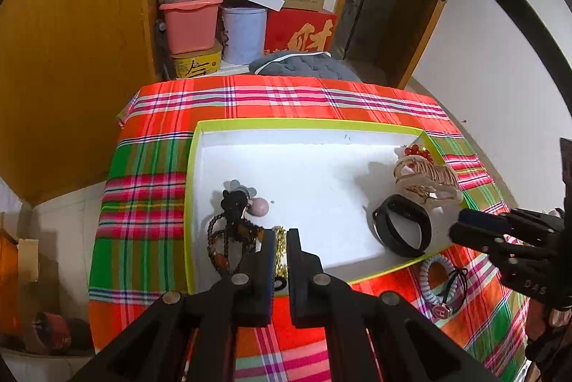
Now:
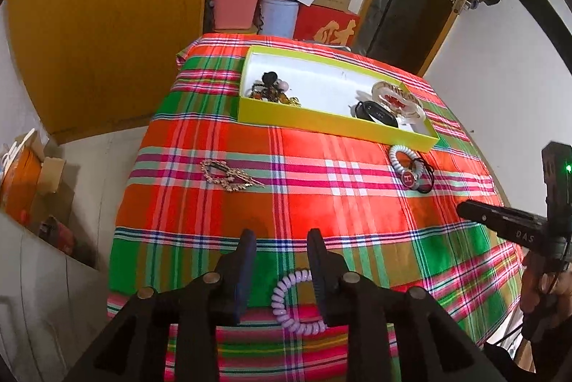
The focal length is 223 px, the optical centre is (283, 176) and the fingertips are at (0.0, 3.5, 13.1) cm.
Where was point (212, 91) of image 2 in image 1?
[152, 233]
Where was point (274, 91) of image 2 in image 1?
[245, 229]
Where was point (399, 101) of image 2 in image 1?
[430, 187]
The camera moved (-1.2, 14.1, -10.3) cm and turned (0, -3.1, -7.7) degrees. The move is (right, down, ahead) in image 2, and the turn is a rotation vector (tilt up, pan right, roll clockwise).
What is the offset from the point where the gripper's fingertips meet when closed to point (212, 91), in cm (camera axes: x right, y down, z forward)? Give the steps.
Match in image 1: (152, 233)
Lens distortion: too large to triangulate
Estimated depth ≈ 26.4 cm
Right of the camera ≈ -9.1 cm
Down from the camera ≈ -10.9 cm
Offset = (right, down, depth) − fingertips = (-9.1, -10.9, 26.4) − (0.0, 3.5, 13.1) = (-9.1, -14.4, 13.3) cm
Between the fingers? no
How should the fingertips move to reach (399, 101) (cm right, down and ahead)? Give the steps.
Match in image 1: (430, 187)
Lens distortion: too large to triangulate
Estimated depth ≈ 28.2 cm
Right of the camera ≈ 17.0 cm
Down from the camera ≈ -10.9 cm
Offset = (right, down, depth) − fingertips = (17.0, -10.9, 28.2) − (0.0, 3.5, 13.1) = (17.0, -14.4, 15.1) cm
Between the fingers? no
